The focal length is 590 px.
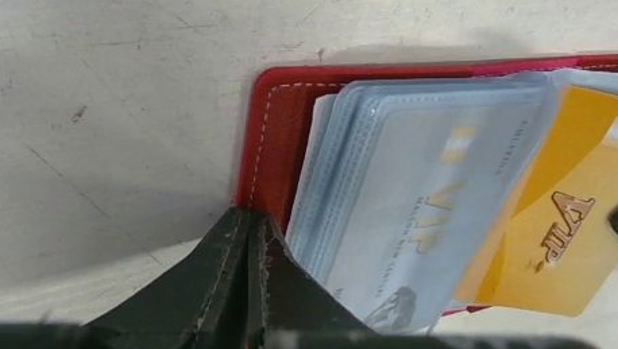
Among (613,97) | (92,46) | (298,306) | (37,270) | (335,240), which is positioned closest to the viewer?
(298,306)

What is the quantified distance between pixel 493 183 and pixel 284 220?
0.062 meters

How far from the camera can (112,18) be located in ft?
0.352

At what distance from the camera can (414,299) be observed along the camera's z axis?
19.0cm

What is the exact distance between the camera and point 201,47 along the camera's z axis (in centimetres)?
11.9

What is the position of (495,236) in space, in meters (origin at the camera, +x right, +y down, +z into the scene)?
(0.060, 0.020, 0.194)

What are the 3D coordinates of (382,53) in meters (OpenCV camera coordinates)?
(0.018, -0.029, 0.142)

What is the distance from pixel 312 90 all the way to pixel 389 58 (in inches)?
0.88

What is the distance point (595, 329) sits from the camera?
12.30 inches

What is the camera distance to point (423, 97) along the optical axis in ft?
0.451

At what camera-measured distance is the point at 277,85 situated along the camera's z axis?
13.1 centimetres

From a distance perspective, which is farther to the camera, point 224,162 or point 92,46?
point 224,162

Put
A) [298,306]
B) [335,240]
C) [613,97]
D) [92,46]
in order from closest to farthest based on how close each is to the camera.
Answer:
[298,306]
[92,46]
[335,240]
[613,97]

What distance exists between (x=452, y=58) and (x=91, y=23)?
3.60 inches

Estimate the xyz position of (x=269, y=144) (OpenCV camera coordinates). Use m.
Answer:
(-0.010, -0.007, 0.140)

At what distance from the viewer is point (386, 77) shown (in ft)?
0.474

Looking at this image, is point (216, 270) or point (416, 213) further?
point (416, 213)

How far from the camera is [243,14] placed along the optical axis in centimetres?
11.9

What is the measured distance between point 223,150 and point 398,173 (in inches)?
1.76

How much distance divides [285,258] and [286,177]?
0.044 metres

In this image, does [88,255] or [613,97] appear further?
[613,97]

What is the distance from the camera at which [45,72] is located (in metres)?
0.107
